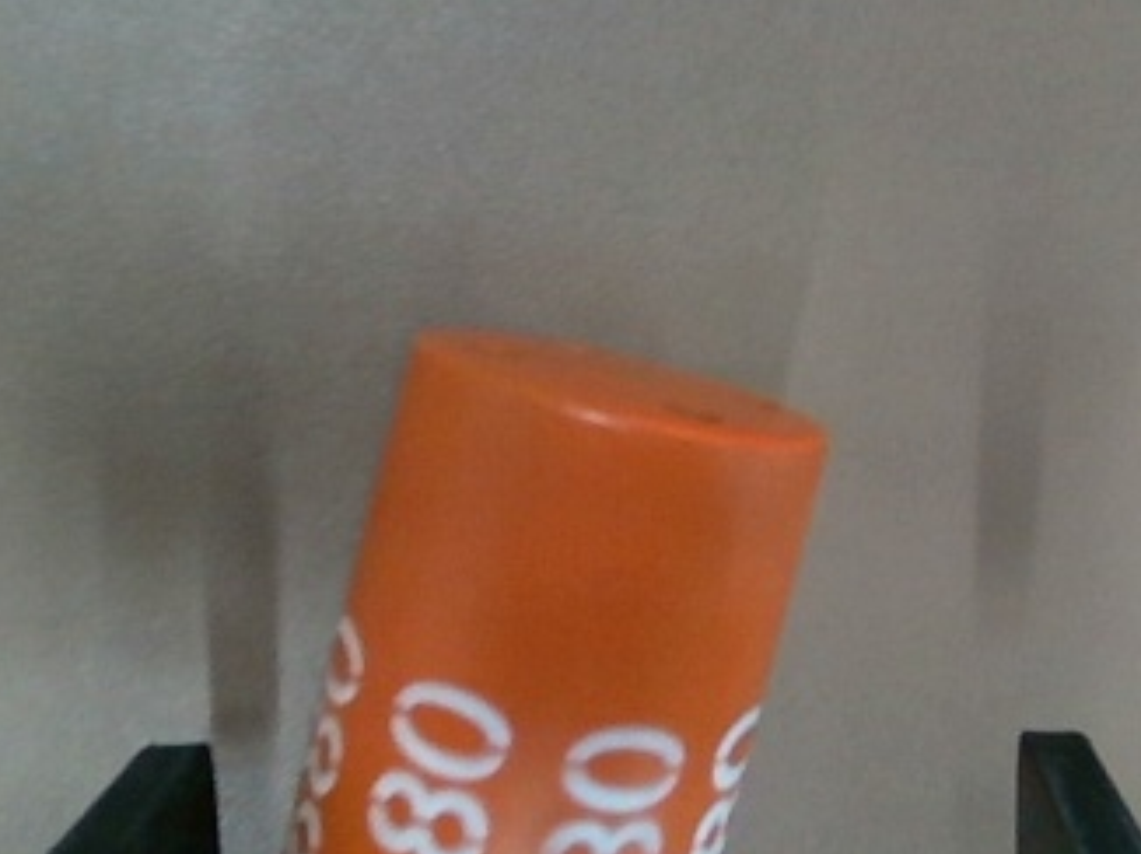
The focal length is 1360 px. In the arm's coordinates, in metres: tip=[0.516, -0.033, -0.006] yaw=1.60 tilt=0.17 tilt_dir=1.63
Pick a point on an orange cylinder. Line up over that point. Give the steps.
Orange cylinder: at (547, 670)
Going straight down, the gripper lands at: (626, 769)
Offset right in the image ≈ -0.010 m
Offset up in the image ≈ 0.027 m
Image right, in the arm's axes = (cos(yaw), sin(yaw)) = (cos(1.60), sin(1.60)) = (-0.029, 1.000)
Image up, in the arm's axes = (-sin(yaw), cos(yaw)) = (-1.000, -0.029)
Move = offset right · image right + offset up · image up = -0.010 · (-0.029, 1.000) + 0.027 · (-1.000, -0.029) = (-0.027, -0.011) m
Target = tip + move = (0.516, -0.033) + (-0.027, -0.011) = (0.489, -0.044) m
Length of the move = √((-0.027)² + (-0.011)²) = 0.029 m
Lined up before moving (within 0.02 m)? 0.029 ≥ 0.02, so no
